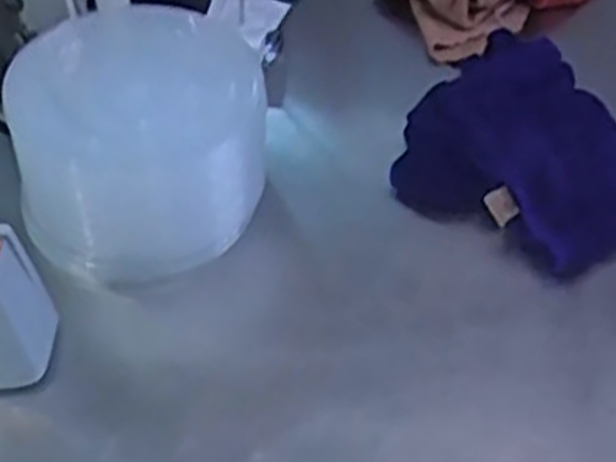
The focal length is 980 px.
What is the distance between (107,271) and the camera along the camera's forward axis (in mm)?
691

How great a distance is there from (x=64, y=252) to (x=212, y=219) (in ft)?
0.34

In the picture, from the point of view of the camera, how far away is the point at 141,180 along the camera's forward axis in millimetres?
683

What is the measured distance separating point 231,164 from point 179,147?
0.04 meters

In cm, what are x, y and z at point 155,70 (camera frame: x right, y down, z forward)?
(-10.1, -10.7, 67.7)

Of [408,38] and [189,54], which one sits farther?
[408,38]

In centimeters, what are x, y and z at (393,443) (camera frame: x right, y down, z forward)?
(5.2, 13.0, 59.2)

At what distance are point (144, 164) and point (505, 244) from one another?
0.26 m

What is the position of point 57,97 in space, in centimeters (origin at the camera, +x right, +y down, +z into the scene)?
(-16.2, -8.6, 66.2)

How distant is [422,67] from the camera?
832 millimetres

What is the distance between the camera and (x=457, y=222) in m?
0.70

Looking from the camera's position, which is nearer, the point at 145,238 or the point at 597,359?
the point at 597,359

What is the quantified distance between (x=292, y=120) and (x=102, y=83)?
6.69 inches

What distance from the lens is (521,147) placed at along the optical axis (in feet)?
2.25

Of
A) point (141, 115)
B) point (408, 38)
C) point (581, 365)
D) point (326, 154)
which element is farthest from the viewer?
point (408, 38)

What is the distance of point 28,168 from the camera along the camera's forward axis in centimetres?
67.4

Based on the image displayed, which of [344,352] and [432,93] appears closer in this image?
[344,352]

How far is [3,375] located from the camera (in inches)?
24.49

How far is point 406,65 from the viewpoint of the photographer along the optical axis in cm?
85.6

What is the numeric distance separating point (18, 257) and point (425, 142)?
29.5 centimetres

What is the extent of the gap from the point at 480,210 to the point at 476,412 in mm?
160

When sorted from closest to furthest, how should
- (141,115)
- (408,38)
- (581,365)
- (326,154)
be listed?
(581,365), (141,115), (326,154), (408,38)

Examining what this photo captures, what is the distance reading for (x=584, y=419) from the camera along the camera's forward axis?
1.951ft
